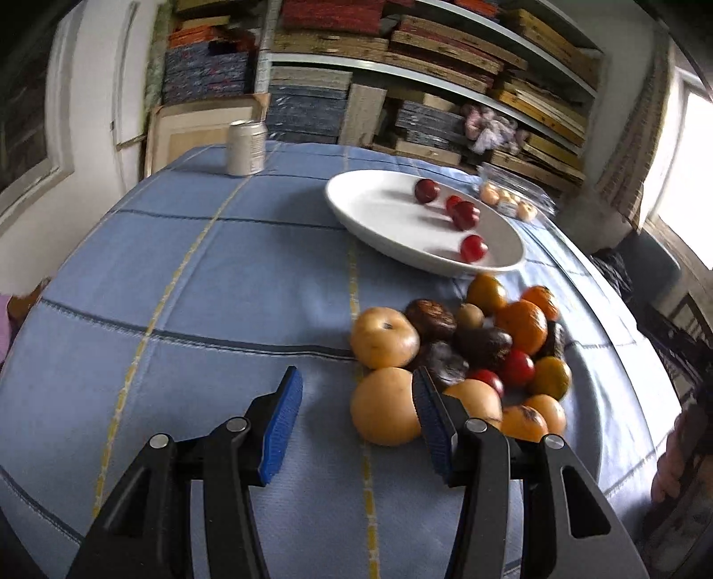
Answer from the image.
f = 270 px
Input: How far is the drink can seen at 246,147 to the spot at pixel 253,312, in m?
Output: around 0.298 metres
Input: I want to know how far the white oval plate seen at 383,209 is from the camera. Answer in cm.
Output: around 34.3 centimetres
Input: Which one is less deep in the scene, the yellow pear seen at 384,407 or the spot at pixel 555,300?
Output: the yellow pear seen at 384,407
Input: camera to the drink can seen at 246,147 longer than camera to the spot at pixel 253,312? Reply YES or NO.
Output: YES
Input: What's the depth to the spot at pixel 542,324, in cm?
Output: around 18.4 centimetres
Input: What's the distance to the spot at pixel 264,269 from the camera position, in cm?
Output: around 22.8 centimetres
